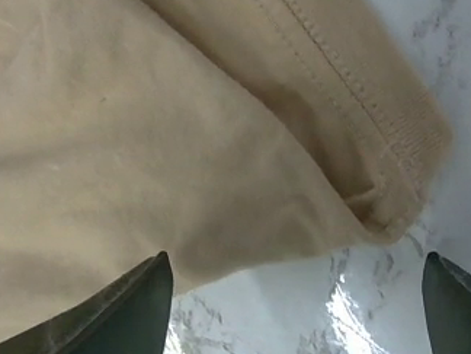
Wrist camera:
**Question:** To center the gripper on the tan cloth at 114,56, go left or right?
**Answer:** Left

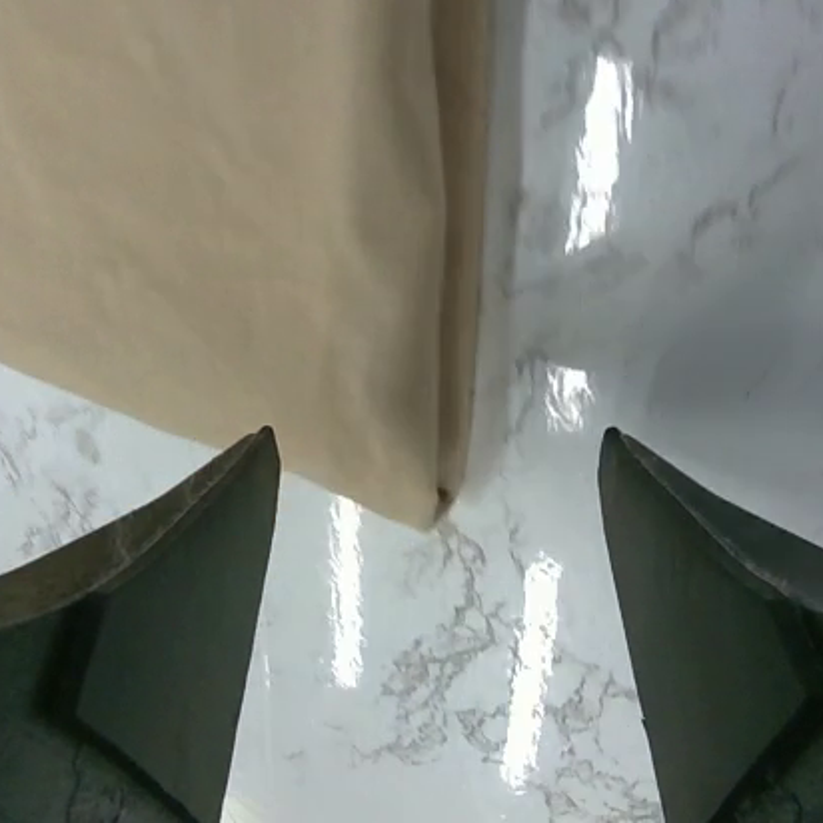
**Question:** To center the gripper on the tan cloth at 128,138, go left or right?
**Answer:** Left

